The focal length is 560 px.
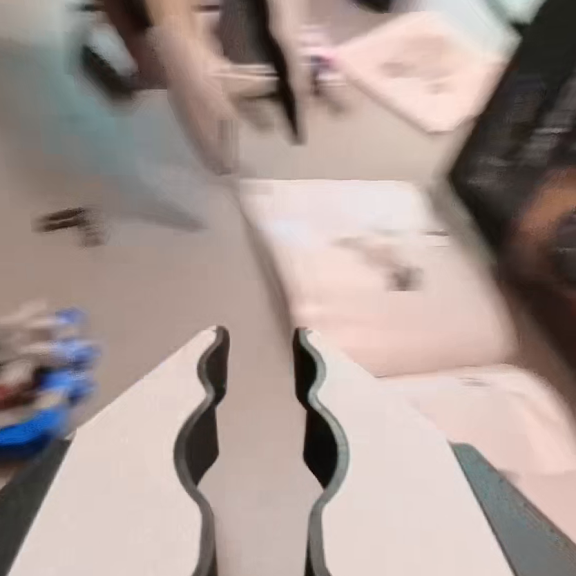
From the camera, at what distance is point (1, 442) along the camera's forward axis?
0.171 metres

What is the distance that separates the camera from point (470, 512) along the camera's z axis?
77 mm

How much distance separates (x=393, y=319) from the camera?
10.54 inches

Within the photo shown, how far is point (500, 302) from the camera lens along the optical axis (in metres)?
0.306

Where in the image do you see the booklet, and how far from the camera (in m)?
[373, 272], 0.282 m

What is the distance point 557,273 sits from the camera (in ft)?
0.946

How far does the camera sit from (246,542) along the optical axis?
7.27 inches

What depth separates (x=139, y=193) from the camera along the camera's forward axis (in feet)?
0.965

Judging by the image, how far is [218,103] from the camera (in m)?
0.258
